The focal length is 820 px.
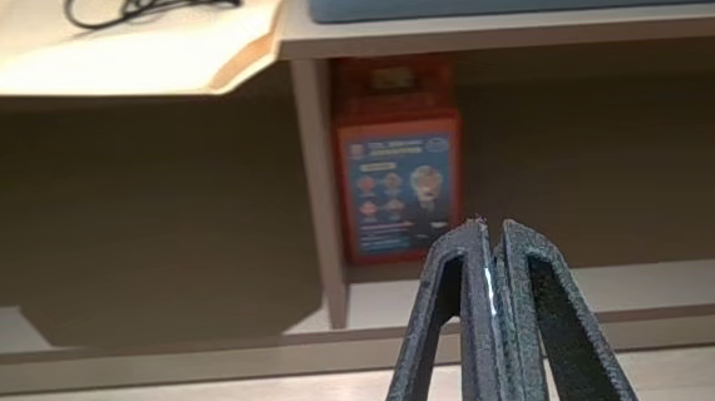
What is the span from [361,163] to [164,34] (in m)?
0.275

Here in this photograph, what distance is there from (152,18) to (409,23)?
21.7cm

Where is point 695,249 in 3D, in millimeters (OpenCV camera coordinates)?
(412, 59, 956)

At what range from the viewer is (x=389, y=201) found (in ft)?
3.025

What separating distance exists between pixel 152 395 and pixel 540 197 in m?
0.538

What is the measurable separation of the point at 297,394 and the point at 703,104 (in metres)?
0.737

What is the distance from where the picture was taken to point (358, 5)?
2.265 feet

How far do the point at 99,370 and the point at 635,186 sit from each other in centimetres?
70.2

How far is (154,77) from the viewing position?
0.643 metres

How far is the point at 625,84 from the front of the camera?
124.8 centimetres

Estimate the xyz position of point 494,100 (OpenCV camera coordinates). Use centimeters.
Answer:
(21.3, -15.0, 124.1)

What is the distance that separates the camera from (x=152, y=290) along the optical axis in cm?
97.3

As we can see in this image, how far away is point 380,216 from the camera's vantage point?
93.3cm

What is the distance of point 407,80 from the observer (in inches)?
36.70

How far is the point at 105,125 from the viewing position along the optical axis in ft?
4.119

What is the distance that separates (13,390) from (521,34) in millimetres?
689

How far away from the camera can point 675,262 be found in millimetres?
943

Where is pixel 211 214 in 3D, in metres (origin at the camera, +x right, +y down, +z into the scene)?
(-0.183, 0.020, 1.072)
